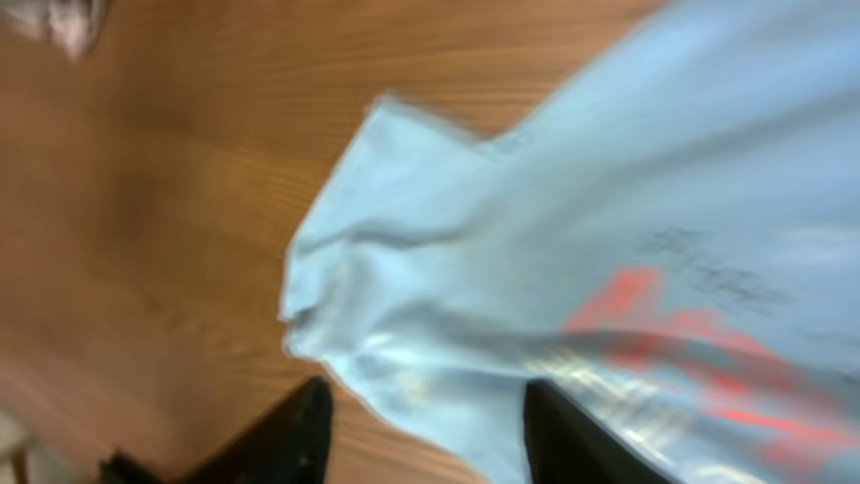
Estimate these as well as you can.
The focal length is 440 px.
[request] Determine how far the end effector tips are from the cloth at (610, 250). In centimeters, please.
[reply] Around 19 cm to the cloth at (610, 250).
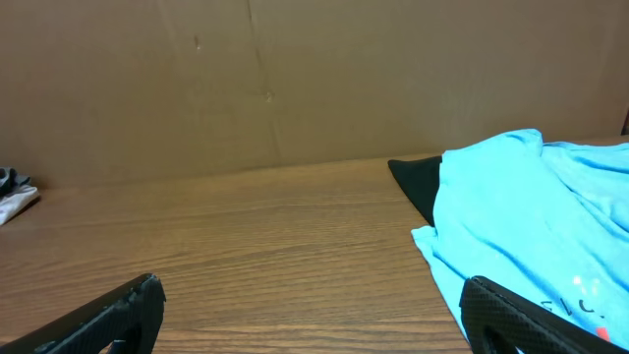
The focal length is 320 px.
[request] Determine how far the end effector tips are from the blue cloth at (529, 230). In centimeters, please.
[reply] Around 36 cm to the blue cloth at (529, 230).
